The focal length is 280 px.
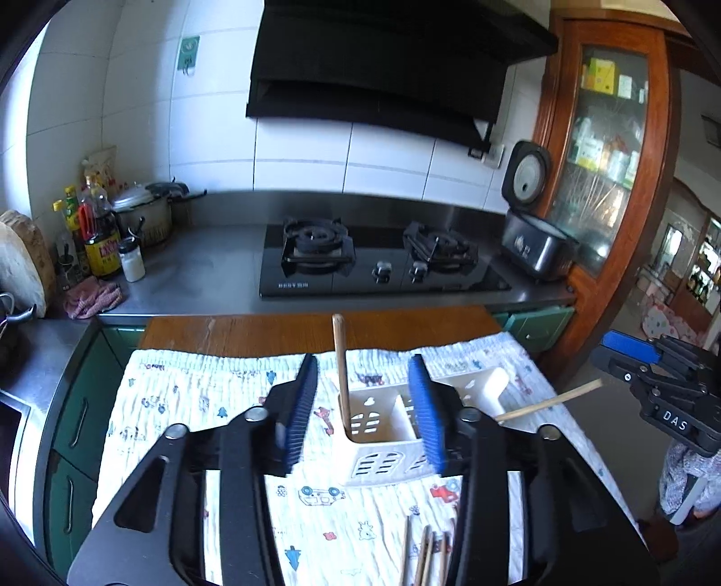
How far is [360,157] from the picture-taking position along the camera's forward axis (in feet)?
3.021

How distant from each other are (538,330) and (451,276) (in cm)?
39.7

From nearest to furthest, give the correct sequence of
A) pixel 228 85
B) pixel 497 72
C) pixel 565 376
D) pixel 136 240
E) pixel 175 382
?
pixel 175 382, pixel 136 240, pixel 228 85, pixel 497 72, pixel 565 376

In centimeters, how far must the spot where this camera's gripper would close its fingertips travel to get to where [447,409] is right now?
5.5

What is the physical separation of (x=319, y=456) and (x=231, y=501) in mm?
318

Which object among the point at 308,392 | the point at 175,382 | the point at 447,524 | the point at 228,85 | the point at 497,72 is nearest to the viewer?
the point at 308,392

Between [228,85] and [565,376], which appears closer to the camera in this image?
[228,85]

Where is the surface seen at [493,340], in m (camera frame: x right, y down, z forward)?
(0.284, 0.106, 0.557)

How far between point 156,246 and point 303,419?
0.906m

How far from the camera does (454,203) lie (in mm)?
1119

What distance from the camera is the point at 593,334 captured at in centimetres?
85.1

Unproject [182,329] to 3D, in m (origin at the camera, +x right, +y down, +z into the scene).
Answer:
(-0.350, 0.073, 0.453)

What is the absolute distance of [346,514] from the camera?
0.817 ft

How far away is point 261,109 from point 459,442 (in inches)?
36.75

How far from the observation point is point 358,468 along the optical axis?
24.3 centimetres

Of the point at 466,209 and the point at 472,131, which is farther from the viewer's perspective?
the point at 466,209

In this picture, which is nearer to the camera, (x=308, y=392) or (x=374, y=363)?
(x=308, y=392)

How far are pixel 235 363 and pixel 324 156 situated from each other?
0.763 metres

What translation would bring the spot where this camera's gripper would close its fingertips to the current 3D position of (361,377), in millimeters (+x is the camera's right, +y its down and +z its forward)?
(-4, 102, 302)

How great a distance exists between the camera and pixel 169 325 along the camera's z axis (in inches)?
17.81

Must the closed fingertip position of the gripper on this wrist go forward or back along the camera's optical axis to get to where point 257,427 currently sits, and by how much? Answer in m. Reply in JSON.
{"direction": "back", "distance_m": 0.061}

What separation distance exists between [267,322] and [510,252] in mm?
896

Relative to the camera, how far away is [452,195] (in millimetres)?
1096

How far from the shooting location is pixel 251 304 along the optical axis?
56.8cm

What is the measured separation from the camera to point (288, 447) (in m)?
0.070

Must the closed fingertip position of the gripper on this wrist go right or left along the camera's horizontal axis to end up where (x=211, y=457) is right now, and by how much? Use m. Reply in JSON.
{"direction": "left", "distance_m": 0.044}

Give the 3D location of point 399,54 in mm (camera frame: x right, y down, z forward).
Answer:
(115, -758, 642)
